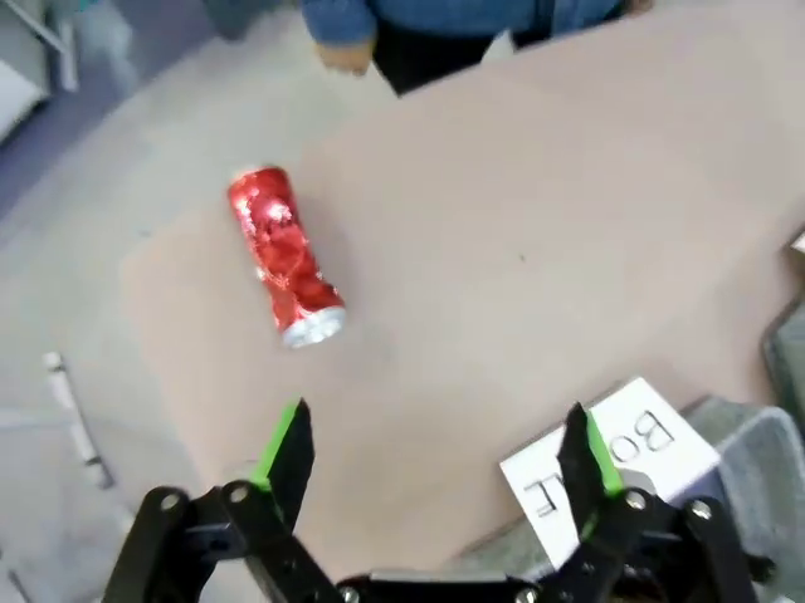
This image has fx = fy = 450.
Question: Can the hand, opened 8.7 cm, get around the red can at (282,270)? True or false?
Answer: True

